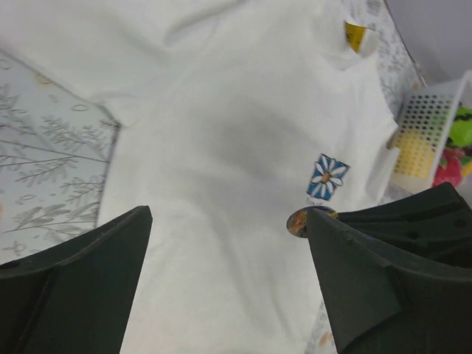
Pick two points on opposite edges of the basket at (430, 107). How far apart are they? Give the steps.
Actual size ≈ 21.1 cm
Edge pixels: (396, 183), (448, 82)
Apparent size = √((448 − 396)² + (183 − 82)²) = 114 px
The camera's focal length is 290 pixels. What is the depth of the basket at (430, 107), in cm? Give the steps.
Depth = focal length × actual size / apparent size = 290 × 21.1 / 114 = 53.7 cm
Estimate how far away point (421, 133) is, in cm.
56.2
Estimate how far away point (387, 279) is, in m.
0.074
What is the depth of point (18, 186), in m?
0.205
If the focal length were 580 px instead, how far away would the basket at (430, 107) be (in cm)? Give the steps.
Depth = focal length × actual size / apparent size = 580 × 21.1 / 114 = 107.4 cm
